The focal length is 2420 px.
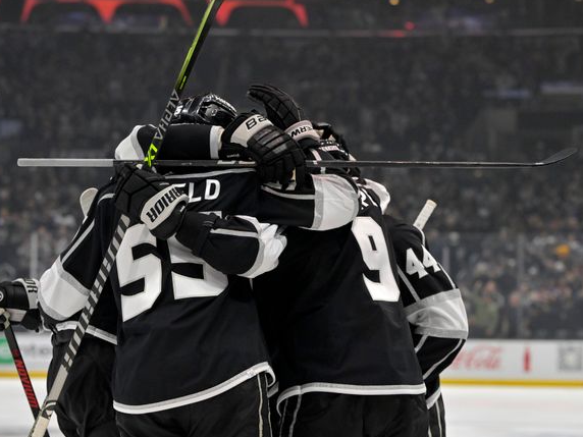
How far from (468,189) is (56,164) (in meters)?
32.4

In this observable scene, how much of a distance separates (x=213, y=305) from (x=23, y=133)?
115ft

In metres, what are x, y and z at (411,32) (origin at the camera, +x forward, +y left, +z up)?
(43.39, -2.15, 3.34)

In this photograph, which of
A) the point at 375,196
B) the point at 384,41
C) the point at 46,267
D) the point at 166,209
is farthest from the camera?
the point at 384,41

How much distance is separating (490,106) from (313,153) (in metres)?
35.5

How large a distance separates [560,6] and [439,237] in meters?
14.5

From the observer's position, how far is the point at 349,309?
564cm

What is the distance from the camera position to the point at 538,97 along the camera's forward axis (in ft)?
135

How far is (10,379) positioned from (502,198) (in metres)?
11.3

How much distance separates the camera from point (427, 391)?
655 centimetres

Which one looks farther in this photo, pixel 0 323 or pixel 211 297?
pixel 0 323

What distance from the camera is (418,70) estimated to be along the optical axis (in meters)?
43.0

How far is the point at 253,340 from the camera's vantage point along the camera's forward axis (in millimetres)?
5175

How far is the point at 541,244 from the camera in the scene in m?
30.1

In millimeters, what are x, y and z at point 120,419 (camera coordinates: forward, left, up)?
(5256, 371, -437)

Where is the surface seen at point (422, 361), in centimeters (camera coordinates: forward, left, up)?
(640, -35, -38)

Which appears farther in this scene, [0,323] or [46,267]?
[46,267]

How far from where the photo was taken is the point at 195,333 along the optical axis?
5106mm

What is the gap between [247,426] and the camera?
16.6 feet

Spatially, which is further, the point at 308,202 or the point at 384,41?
the point at 384,41

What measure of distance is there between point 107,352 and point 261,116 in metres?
0.91

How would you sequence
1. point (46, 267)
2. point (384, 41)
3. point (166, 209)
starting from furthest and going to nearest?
1. point (384, 41)
2. point (46, 267)
3. point (166, 209)

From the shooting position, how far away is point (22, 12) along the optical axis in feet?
144
